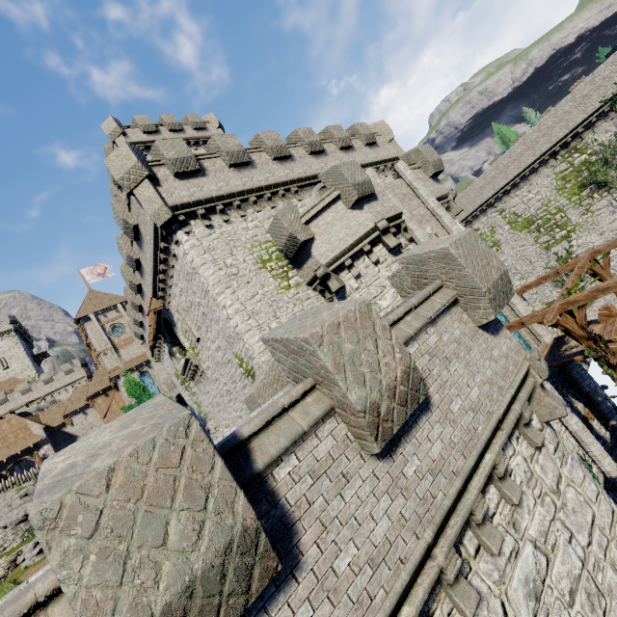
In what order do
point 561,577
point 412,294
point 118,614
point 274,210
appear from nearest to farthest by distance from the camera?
1. point 118,614
2. point 561,577
3. point 412,294
4. point 274,210

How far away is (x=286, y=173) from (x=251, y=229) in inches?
197

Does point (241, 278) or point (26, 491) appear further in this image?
point (26, 491)

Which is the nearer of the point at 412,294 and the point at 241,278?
the point at 412,294

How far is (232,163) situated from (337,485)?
1634cm

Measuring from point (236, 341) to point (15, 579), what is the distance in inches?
1072

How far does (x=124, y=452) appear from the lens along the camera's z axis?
276cm

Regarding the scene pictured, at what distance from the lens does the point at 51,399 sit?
169ft

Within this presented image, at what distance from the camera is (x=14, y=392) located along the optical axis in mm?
49750

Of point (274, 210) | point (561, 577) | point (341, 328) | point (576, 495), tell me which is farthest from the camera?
point (274, 210)

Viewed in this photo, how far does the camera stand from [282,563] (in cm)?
330

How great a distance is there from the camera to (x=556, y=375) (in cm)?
1496

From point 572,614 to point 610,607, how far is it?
1.09 meters

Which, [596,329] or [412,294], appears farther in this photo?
[596,329]

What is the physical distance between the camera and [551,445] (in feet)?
21.7

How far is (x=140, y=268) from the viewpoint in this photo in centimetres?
1900

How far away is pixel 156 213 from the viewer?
44.2 ft

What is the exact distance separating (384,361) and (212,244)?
11.8 metres

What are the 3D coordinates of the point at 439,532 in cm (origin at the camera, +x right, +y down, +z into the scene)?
(179, 307, 423)

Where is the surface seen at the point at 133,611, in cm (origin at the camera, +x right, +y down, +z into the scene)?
(-133, 230, 234)

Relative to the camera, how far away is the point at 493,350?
21.4 ft

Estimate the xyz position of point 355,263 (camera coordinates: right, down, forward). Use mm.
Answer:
(2178, -2088, 14367)

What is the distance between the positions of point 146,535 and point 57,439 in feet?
170
